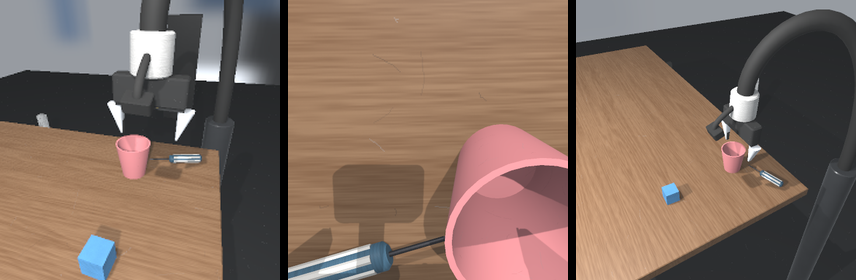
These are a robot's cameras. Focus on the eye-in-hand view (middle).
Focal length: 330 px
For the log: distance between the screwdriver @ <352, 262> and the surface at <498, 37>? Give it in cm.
approx. 16.8 centimetres
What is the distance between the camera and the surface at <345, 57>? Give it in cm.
approx. 19.3 centimetres
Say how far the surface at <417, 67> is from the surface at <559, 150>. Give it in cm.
approx. 10.5 centimetres
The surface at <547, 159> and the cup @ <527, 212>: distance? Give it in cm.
approx. 8.2 centimetres
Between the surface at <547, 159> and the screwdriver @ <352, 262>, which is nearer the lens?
the surface at <547, 159>
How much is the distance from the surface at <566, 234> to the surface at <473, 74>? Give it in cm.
approx. 10.2 centimetres
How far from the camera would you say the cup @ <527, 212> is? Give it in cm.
approx. 19.9 centimetres
